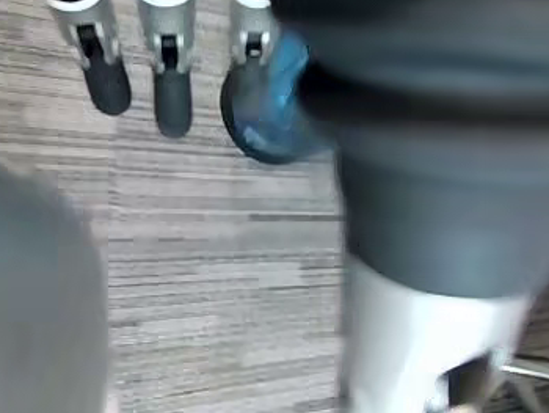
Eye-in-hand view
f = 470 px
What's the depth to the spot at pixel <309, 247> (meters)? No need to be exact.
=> 0.71 metres
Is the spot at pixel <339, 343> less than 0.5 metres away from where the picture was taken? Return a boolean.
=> False
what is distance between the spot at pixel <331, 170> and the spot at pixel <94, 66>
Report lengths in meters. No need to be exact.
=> 0.62 metres
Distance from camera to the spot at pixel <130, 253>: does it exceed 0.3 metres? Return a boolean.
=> True
